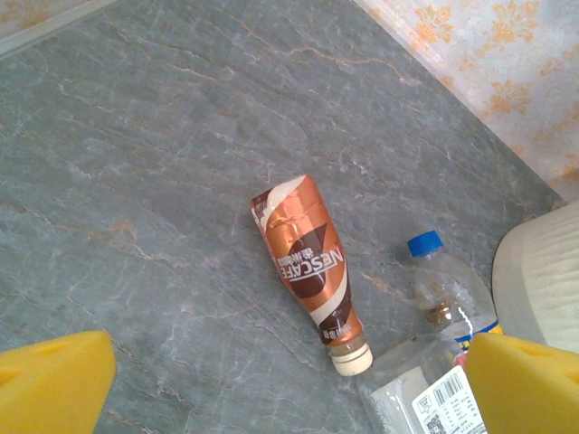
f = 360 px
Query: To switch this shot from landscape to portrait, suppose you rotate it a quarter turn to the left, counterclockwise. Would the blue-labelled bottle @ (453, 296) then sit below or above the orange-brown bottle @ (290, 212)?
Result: above
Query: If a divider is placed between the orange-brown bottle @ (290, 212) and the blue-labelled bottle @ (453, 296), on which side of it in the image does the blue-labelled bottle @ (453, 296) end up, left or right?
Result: right
